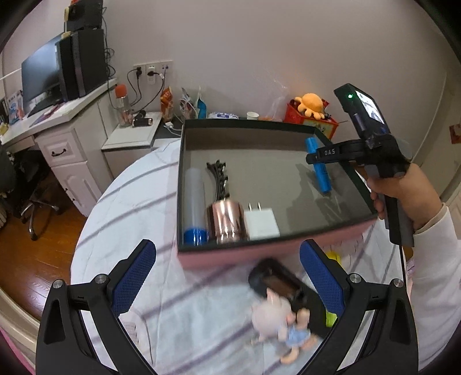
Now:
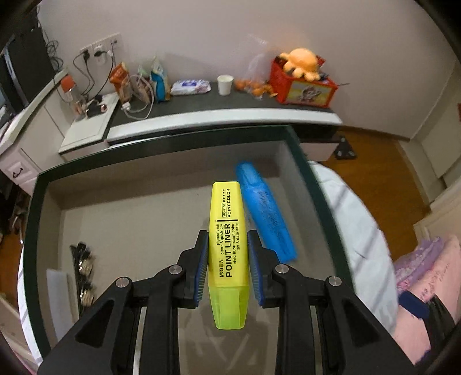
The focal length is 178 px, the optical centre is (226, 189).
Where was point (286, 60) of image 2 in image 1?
[299, 102]
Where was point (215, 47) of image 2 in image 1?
[246, 88]
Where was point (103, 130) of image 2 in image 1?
[151, 138]
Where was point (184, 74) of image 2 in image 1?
[217, 107]
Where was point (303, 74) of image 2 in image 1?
[312, 114]
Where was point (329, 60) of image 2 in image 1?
[331, 103]
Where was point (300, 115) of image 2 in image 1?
hidden
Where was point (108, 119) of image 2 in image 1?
[154, 131]
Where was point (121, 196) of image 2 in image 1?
[239, 147]
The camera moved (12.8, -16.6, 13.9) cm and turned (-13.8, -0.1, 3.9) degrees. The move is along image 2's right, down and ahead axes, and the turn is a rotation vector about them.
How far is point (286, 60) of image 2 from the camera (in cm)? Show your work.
In image 1: (299, 102)
Lens distortion: too large to triangulate
Depth ≈ 66.6 cm
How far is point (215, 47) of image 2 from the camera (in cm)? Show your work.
In image 1: (246, 88)
Lens distortion: too large to triangulate
Depth ≈ 65.3 cm
